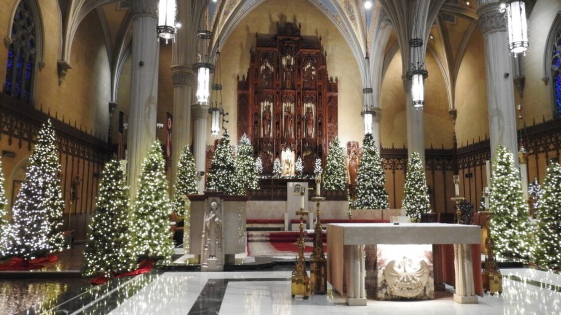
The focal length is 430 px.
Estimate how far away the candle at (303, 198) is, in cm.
585.2
